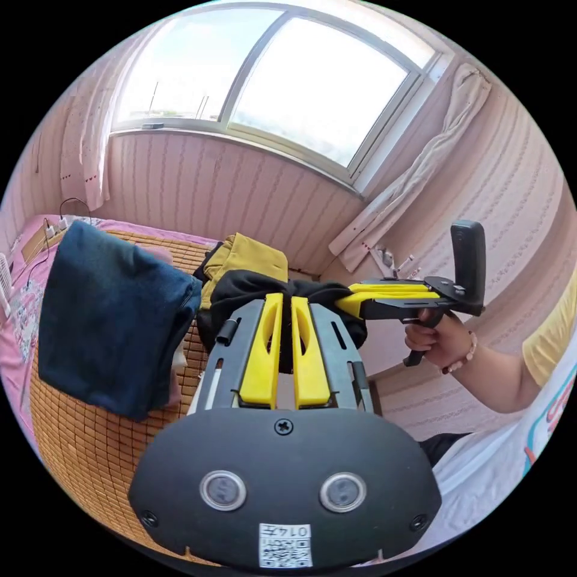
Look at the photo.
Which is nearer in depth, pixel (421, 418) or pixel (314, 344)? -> pixel (314, 344)
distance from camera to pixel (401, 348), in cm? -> 73.9 centimetres
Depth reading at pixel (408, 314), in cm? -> 14.8 centimetres
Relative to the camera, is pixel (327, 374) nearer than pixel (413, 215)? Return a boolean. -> true
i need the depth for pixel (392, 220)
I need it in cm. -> 80.9 centimetres
